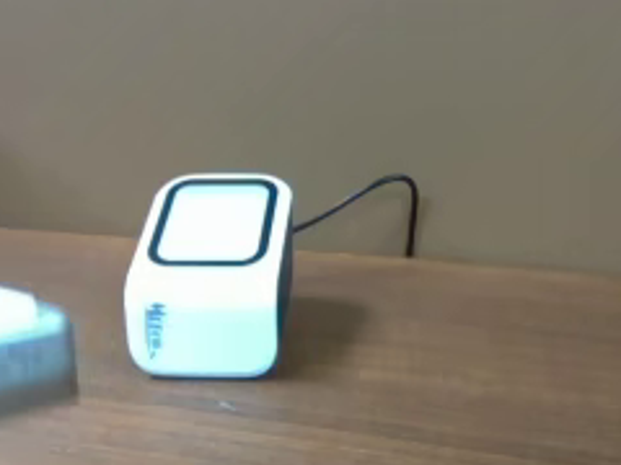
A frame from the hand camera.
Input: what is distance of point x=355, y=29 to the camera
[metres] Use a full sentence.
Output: Measured from the camera, point x=355, y=29 is 0.599 metres away.
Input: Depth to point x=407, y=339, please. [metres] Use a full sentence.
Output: Point x=407, y=339 lies at roughly 0.527 metres from the camera.
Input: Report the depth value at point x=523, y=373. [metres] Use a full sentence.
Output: Along the camera's viewing axis, point x=523, y=373 is 0.484 metres out.
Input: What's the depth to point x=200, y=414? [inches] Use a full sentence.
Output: Point x=200, y=414 is at a depth of 18.1 inches.
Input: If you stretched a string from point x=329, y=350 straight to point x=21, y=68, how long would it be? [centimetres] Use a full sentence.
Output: Point x=329, y=350 and point x=21, y=68 are 36.1 centimetres apart.
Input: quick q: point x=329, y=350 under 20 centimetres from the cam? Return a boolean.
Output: False
